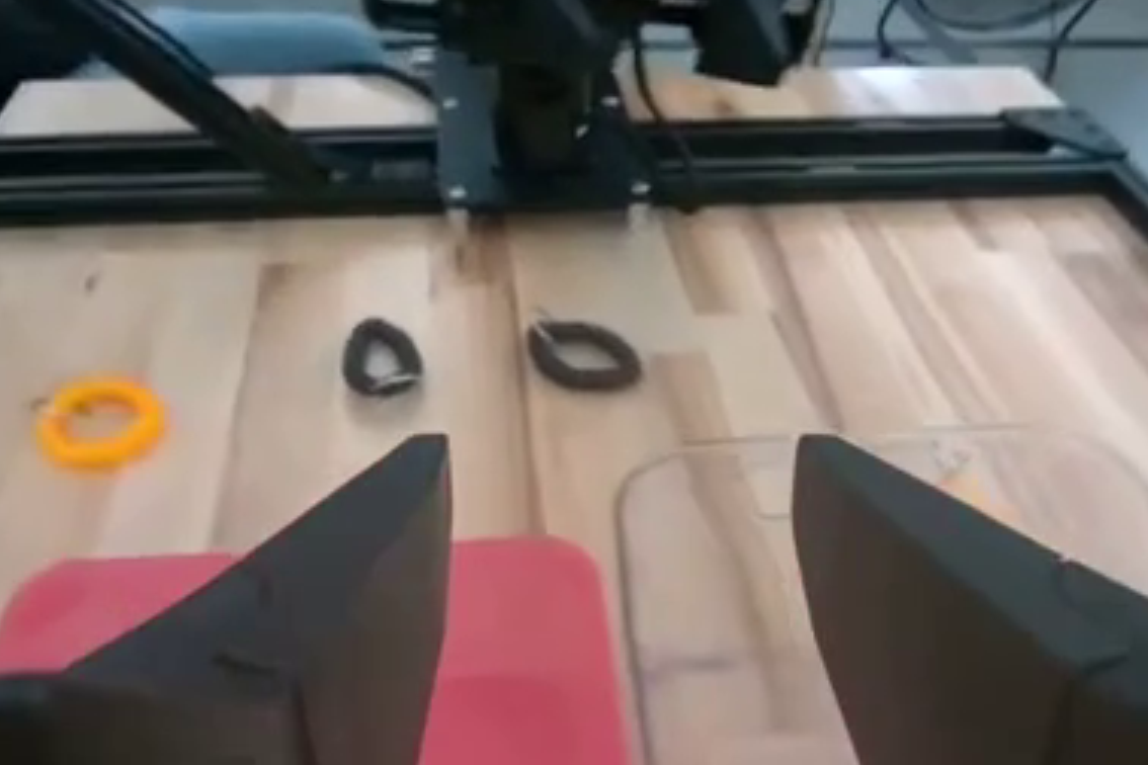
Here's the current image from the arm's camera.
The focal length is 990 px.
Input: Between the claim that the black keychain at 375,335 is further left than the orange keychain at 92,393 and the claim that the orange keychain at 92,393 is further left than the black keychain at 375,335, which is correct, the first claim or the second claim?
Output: the second claim
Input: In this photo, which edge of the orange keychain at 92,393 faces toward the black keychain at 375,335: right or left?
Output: right
